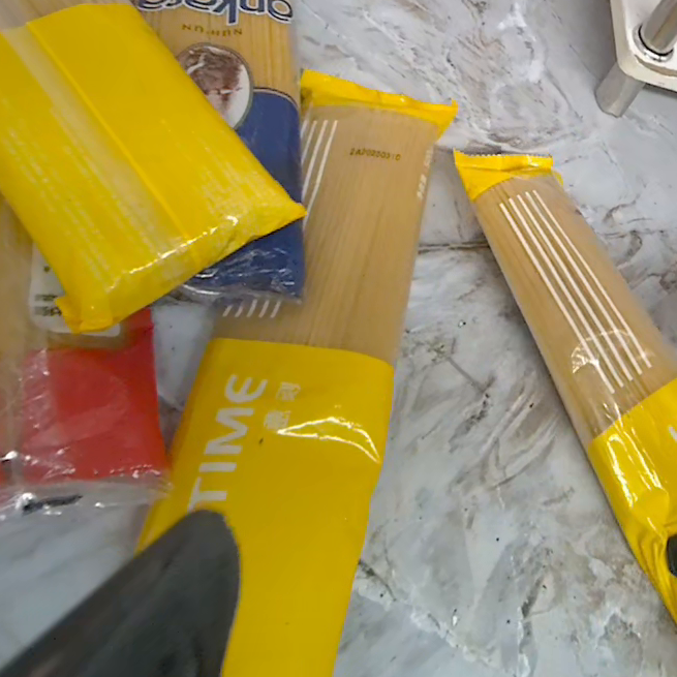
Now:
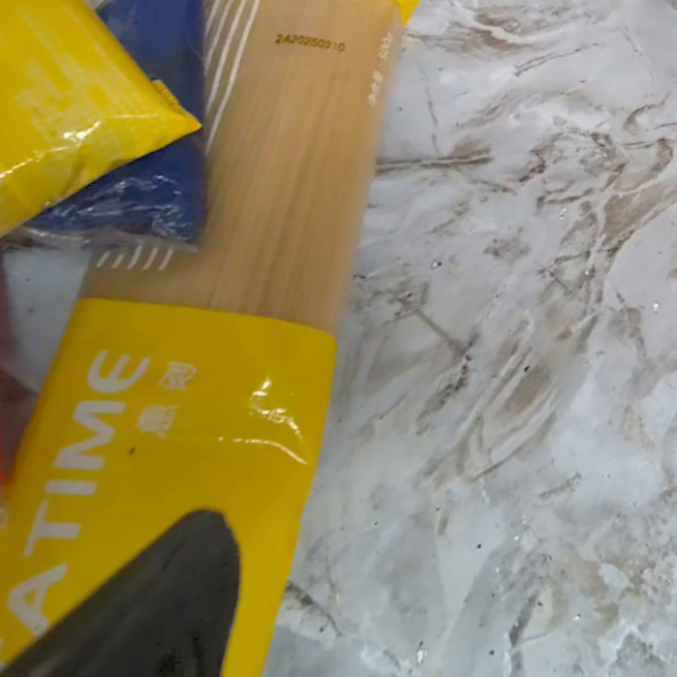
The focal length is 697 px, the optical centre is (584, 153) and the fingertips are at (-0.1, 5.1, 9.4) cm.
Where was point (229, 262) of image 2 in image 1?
[320, 311]
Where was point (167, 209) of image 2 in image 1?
[282, 272]
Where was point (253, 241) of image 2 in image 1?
[337, 296]
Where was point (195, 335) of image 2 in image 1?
[299, 363]
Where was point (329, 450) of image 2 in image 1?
[387, 458]
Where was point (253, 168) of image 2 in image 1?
[336, 244]
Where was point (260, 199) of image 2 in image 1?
[342, 267]
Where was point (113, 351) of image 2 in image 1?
[240, 374]
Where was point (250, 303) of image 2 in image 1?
[336, 341]
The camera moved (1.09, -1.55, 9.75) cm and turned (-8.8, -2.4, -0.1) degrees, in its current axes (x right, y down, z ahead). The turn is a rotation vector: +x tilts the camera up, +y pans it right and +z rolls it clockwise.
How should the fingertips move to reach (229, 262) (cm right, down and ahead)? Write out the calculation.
Same point in image 1: (320, 311)
Lens distortion: small
With the camera's turn undone = (320, 311) rotated by (8.8, 2.4, 0.1) degrees = (358, 200)
Shift in x = 358 - 229 = 129 px
Pixels from centre = 358 - 584 = -226 px
Depth = (focal length × move right - pixels from centre × move ahead) / shift = (697 × 1.09 - (-226) × 9.75) / 129 = (759.73 - (-2203.5)) / 129 = 2963.23 / 129 = 23.0 cm
Right of the camera ≈ -11.8 cm
Down from the camera ≈ 3.3 cm
From the fingertips = (right, down, depth) - fingertips = (-11.8, 3.3, 23.0) - (-0.1, 5.1, 9.4) = (-11.7, -1.8, 13.6) cm
Between the fingers? no
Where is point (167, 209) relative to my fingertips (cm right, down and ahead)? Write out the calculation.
Same point in image 1: (282, 272)
Lens distortion: small
With the camera's turn undone = (282, 272) rotated by (8.8, 2.4, 0.1) degrees = (320, 162)
Shift in x = 320 - 167 = 153 px
Pixels from centre = 320 - 584 = -264 px
Depth = (focal length × move right - pixels from centre × move ahead) / shift = (697 × 1.09 - (-264) × 9.75) / 153 = (759.73 - (-2574)) / 153 = 3333.73 / 153 = 21.8 cm
Right of the camera ≈ -13.0 cm
Down from the camera ≈ 1.6 cm
From the fingertips = (right, down, depth) - fingertips = (-13.0, 1.6, 21.8) - (-0.1, 5.1, 9.4) = (-12.9, -3.5, 12.4) cm
Between the fingers? no
